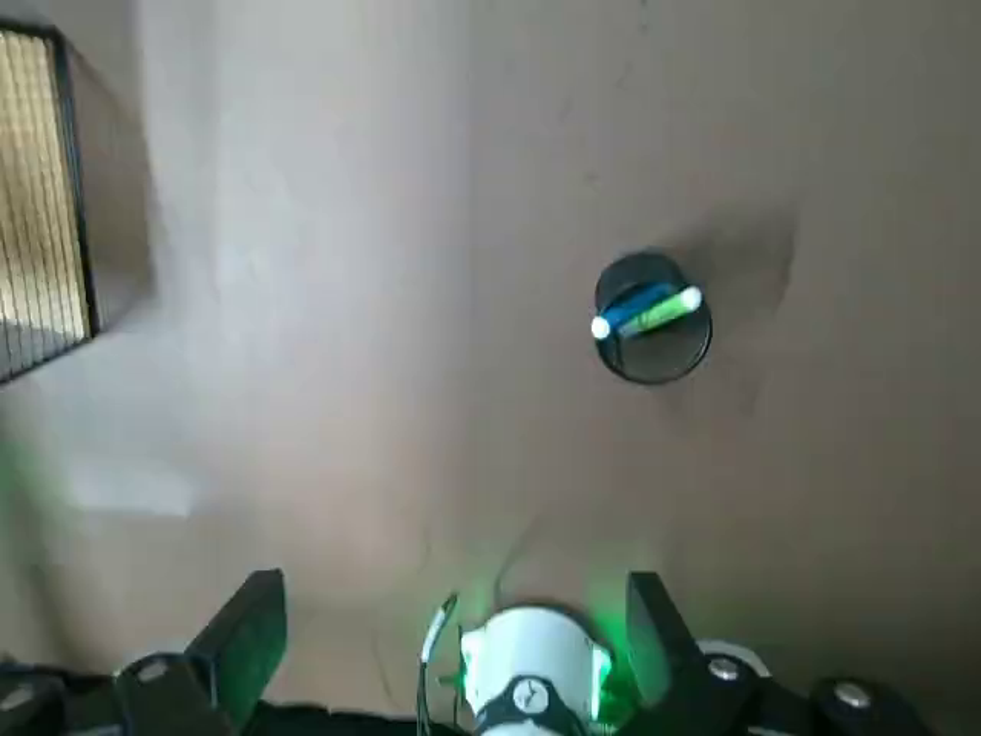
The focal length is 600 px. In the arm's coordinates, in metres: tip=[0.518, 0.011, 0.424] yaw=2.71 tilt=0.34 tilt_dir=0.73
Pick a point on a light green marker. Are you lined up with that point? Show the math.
Light green marker: pixel (679, 305)
Where the gripper would land: (548, 240)
Gap right in the image ≈ 0.104 m
Gap up in the image ≈ -0.026 m
Image right, in the arm's axes = (cos(yaw), sin(yaw)) = (cos(2.71), sin(2.71)) = (-0.908, 0.418)
Image up, in the arm's axes = (-sin(yaw), cos(yaw)) = (-0.418, -0.908)
Move = gap right × image right + gap up × image up = 0.104 × (-0.908, 0.418) + (-0.026) × (-0.418, -0.908) = (-0.084, 0.067) m
Target = tip + move = (0.518, 0.011) + (-0.084, 0.067) = (0.434, 0.078) m
Length of the move = √((-0.084)² + 0.067²) = 0.107 m
Lined up (within 0.02 m)? 0.107 ≥ 0.02, so no
